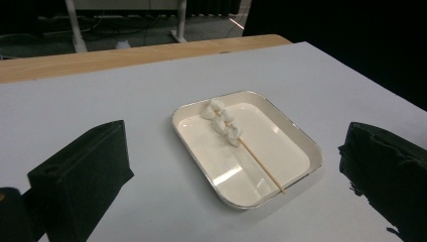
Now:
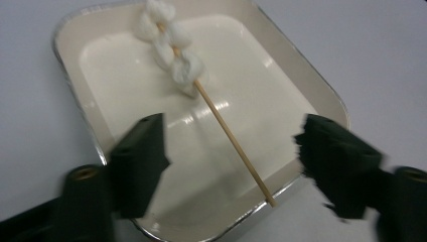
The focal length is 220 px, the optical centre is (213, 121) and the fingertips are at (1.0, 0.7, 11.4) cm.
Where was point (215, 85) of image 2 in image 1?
[247, 139]
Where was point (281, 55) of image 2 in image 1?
[281, 123]
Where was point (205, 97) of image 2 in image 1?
[245, 145]
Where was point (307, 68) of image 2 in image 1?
[297, 129]
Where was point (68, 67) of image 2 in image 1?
[179, 132]
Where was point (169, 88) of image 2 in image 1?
[224, 142]
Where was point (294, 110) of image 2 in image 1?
[292, 153]
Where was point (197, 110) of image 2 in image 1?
[239, 153]
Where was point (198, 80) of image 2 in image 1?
[240, 137]
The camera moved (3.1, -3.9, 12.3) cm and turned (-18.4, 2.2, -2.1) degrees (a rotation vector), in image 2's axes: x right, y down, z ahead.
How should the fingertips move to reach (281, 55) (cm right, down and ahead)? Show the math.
In image 1: (281, 123)
Lens distortion: small
Without the rotation = (281, 123) rotated by (18.4, -2.2, 2.1) degrees = (276, 53)
Shift in x = 276 - 281 = -5 px, too small to triangulate
Estimated depth ≈ 17.2 cm
Right of the camera = (x - centre x) × depth / focal length = (281 - 213) × 17.2 / 220 = 5.3 cm
Down from the camera = (y - centre y) × depth / focal length = (55 - 121) × 17.2 / 220 = -5.2 cm
Offset = (right, down, depth) - fingertips = (5.3, -5.2, 17.2) - (1.0, 0.7, 11.4) = (4.3, -5.9, 5.8) cm
Between the fingers? no
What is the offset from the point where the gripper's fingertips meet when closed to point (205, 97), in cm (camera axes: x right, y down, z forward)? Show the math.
In image 1: (245, 145)
Lens distortion: small
Without the rotation = (245, 145) rotated by (18.4, -2.2, 2.1) degrees = (237, 75)
Shift in x = 237 - 205 = 32 px
Pixels from centre = 237 - 213 = 24 px
Depth = (focal length × move right - pixels from centre × move ahead) / shift = (220 × 3.1 - 24 × 12.3) / 32 = (682 - 295.2) / 32 = 386.8 / 32 = 12.1 cm
Right of the camera = (x - centre x) × depth / focal length = (205 - 213) × 12.1 / 220 = -0.4 cm
Down from the camera = (y - centre y) × depth / focal length = (97 - 121) × 12.1 / 220 = -1.3 cm
Offset = (right, down, depth) - fingertips = (-0.4, -1.3, 12.1) - (1.0, 0.7, 11.4) = (-1.4, -2.0, 0.7) cm
Between the fingers? maybe
